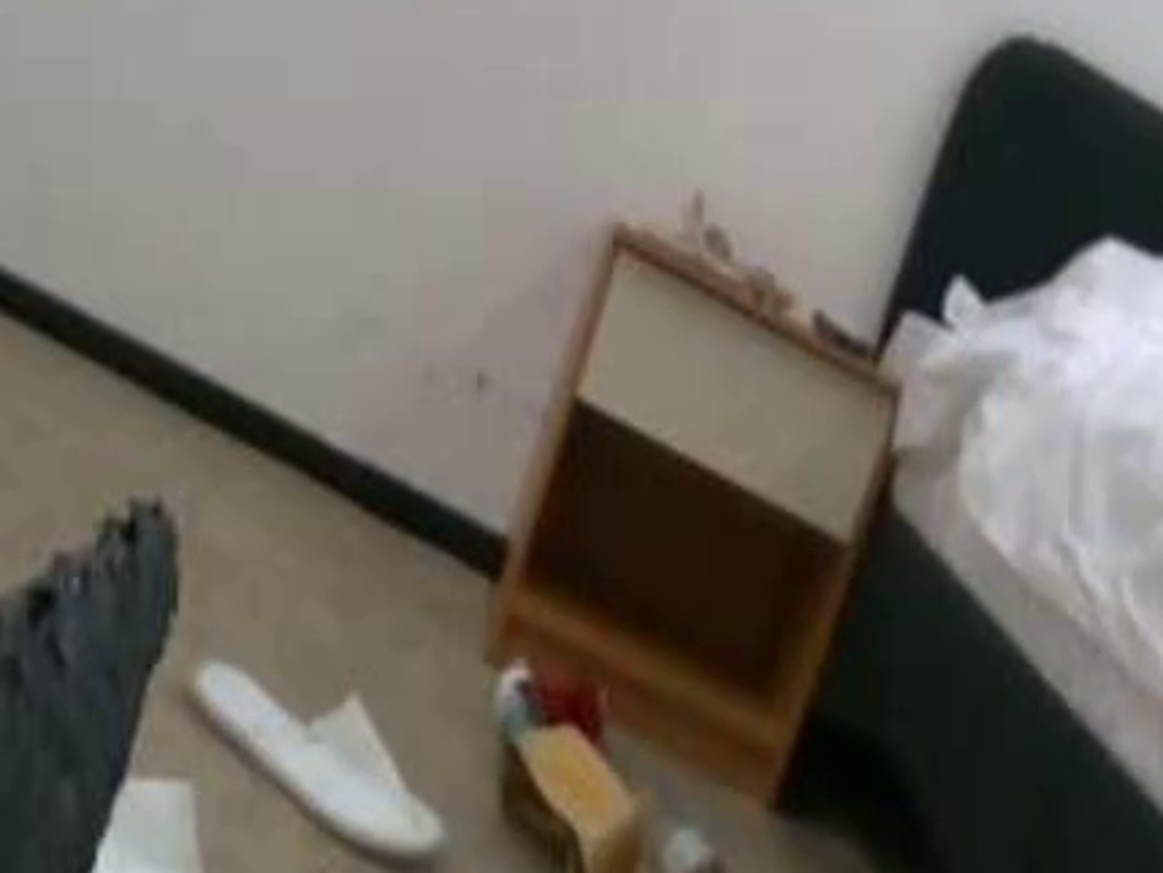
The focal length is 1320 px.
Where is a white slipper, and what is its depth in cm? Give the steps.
Pixel: (329, 763)
Opposite edges: (230, 664), (439, 848)
Apparent size = sqrt((439 - 230)^2 + (848 - 664)^2) = 278 px
Physical size ≈ 25.6 cm
Depth = focal length * physical size / apparent size = 1320 * 25.6 / 278 = 121.6 cm
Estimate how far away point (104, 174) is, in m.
1.844
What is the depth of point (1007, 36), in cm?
184.1
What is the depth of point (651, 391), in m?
1.601
